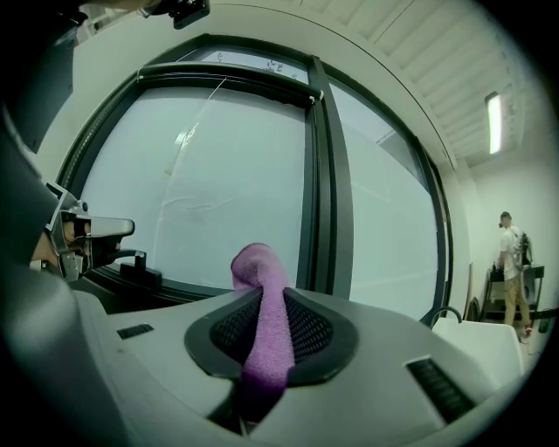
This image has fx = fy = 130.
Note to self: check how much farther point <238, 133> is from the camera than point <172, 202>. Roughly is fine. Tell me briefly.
That's about 8 cm.
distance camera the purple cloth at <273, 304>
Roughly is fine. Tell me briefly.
Somewhere near 10 cm.
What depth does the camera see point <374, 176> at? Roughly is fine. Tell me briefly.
Depth: 53 cm.
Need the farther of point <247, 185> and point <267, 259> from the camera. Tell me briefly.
Point <247, 185> sits farther back.
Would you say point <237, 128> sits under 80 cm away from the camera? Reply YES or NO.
YES
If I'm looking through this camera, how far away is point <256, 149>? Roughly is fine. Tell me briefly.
Maybe 38 cm.
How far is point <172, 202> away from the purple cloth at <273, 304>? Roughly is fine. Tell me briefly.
The distance is about 36 cm.
